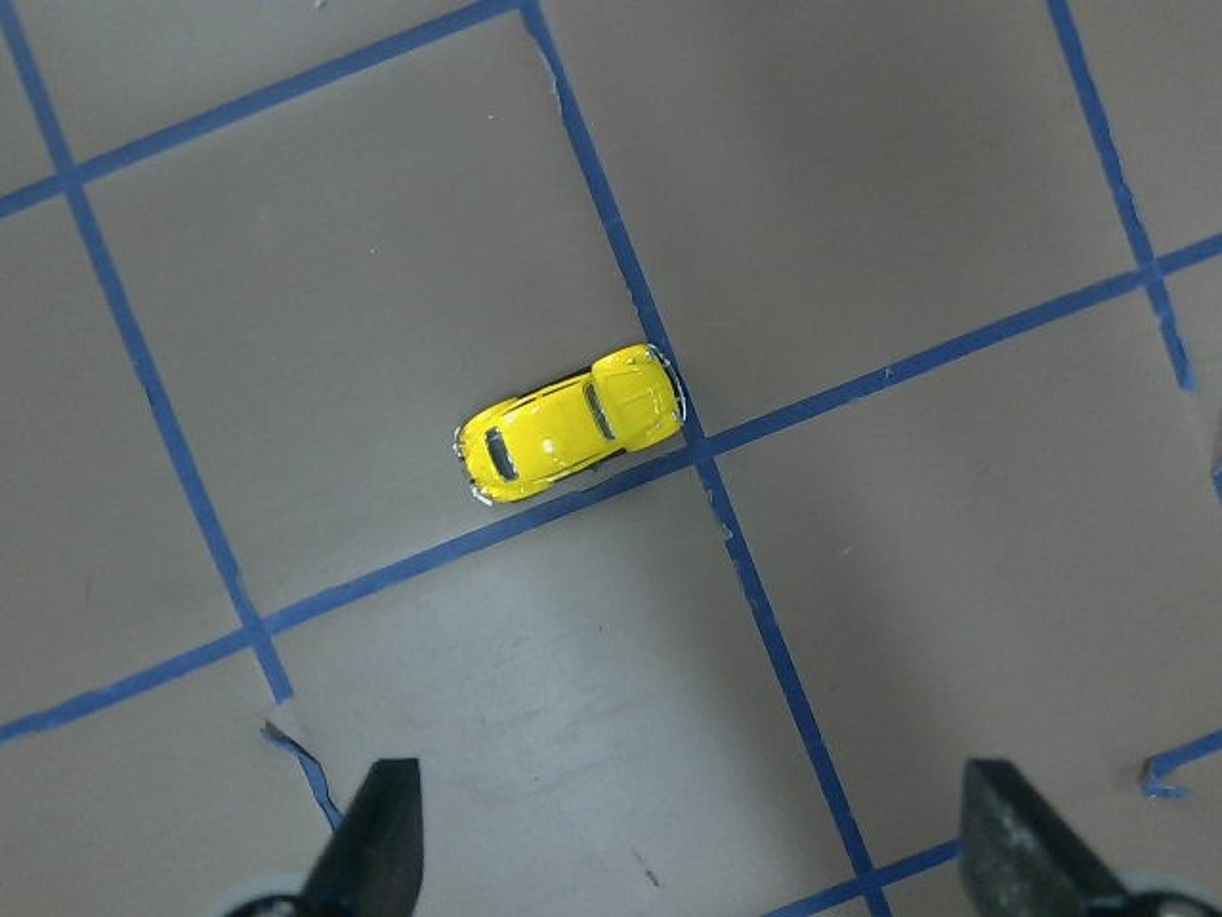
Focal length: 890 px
To grasp the yellow beetle car, what opening width is needed? Tell me briefly. -> Somewhere near 1.7 in.
Please report the distance between the lens and the yellow beetle car. Tell me briefly. -> Somewhere near 16.1 in.
How long does the yellow beetle car measure from end to end? Tell me briefly. -> Probably 4.3 in.
